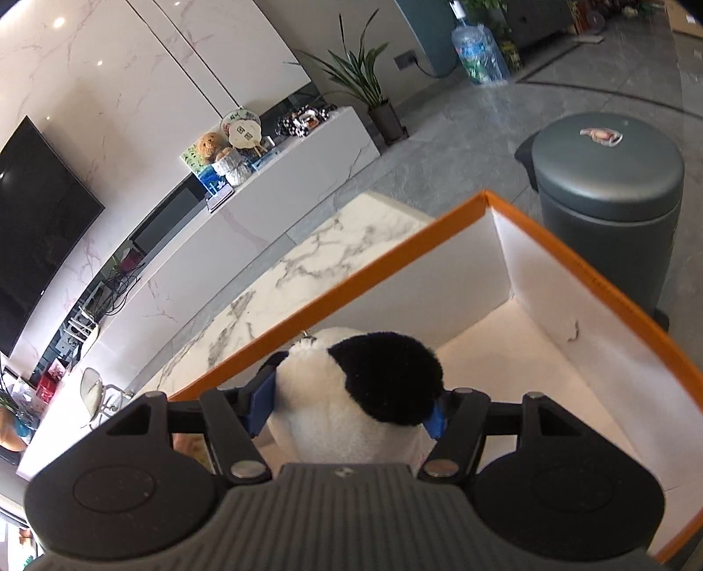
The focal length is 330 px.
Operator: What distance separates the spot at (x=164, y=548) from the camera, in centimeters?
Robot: ~3.2 centimeters.
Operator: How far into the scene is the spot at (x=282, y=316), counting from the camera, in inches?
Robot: ~16.1 inches.
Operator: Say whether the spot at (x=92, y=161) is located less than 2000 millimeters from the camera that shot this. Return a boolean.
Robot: True
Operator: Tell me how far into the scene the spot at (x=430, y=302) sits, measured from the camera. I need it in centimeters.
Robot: ~22.6 centimeters.
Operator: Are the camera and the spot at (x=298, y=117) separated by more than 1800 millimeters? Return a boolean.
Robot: False
